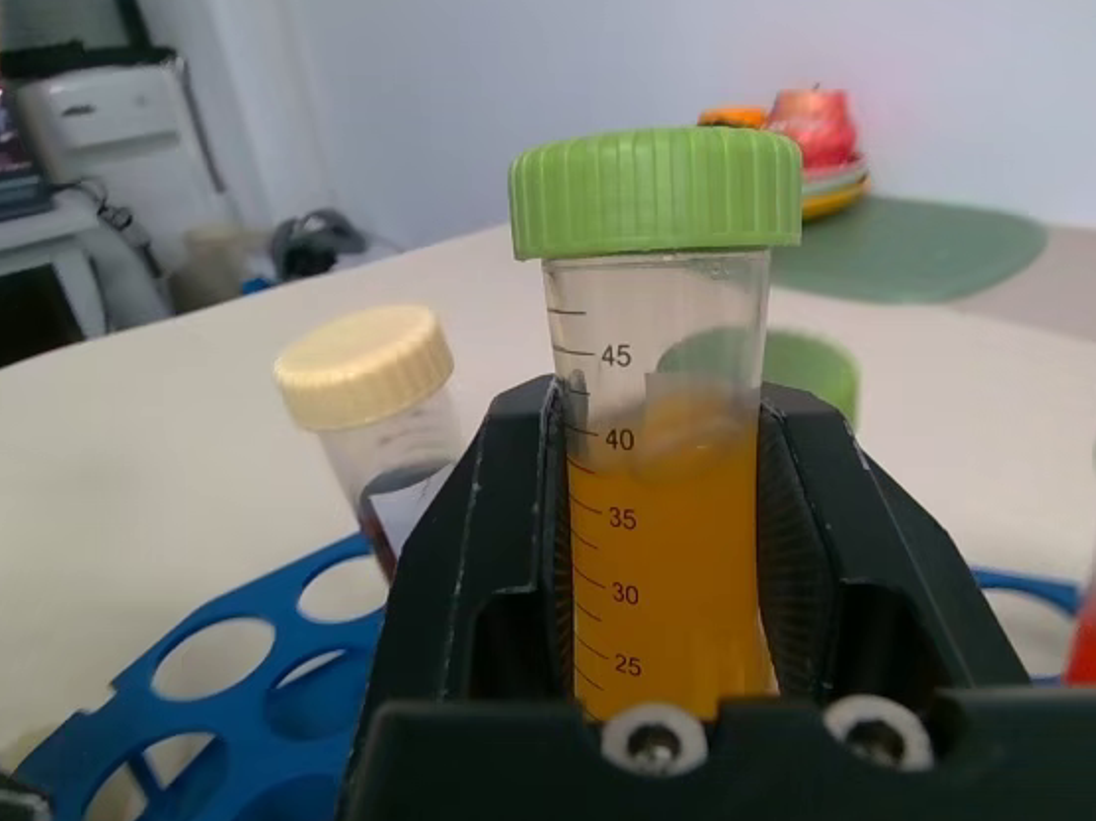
Query: Jaw opening for the green cap at pixel (654,188)? Measure in meters. Just the number.
Result: 0.011
Query: Okay, and how long is the green cap at pixel (654,188)? Measure in meters. Just the number.
Result: 0.030
